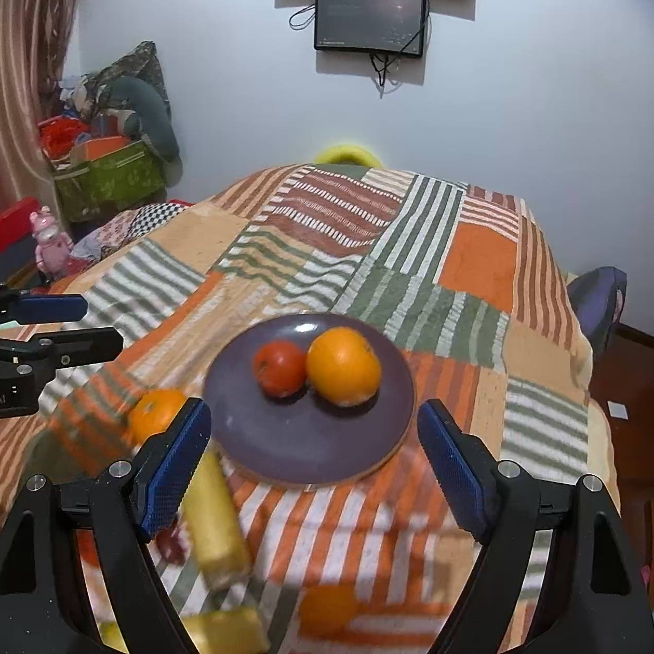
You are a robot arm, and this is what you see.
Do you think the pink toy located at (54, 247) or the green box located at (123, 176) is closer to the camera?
The pink toy.

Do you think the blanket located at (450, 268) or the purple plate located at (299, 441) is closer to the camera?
The purple plate.

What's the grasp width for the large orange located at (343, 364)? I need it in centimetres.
Around 5.8 centimetres.

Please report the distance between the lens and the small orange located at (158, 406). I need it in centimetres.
Around 23.1 centimetres.

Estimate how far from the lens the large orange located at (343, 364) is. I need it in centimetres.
Around 25.2 centimetres.

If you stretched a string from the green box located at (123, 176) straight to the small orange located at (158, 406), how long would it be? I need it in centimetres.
Around 144.7 centimetres.

